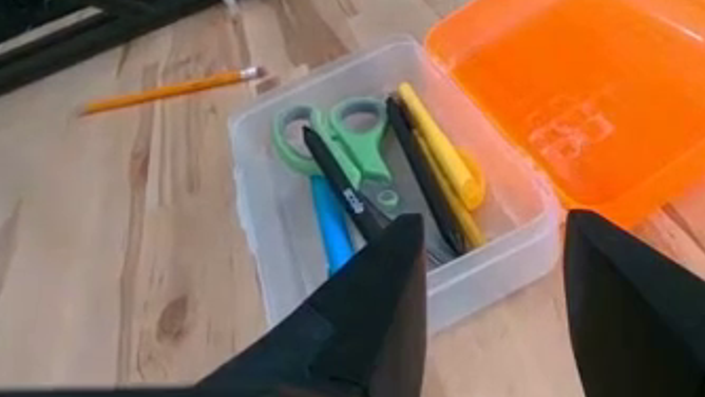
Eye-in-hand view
**Question:** As seen from the camera, a string stretched from the green-handled scissors at pixel (355, 144) to the gripper would run in which direction, left or right?
**Answer:** right

**Question:** If the photo were rotated 180 degrees, which side of the lid at pixel (632, 70) would the blue pen at pixel (332, 222) be on, right or left?
**Answer:** right

**Question:** Suppose the blue pen at pixel (332, 222) stays put and the gripper edges left from the camera's view. Does the gap between them shrink?
**Answer:** yes

**Question:** Printing this photo line by line beginning at the top, would the lid at pixel (632, 70) start printing earlier than the yellow pen at pixel (463, 174)?
**Answer:** yes

**Question:** Suppose a robot labels objects in order along a horizontal pass, and the lid at pixel (632, 70) gets a later label than the green-handled scissors at pixel (355, 144). Did it start at the left or right?
**Answer:** left

**Question:** Assuming x increases rightward, does the yellow pen at pixel (463, 174) have a smaller x-coordinate than the image's centre pixel?
**Answer:** no

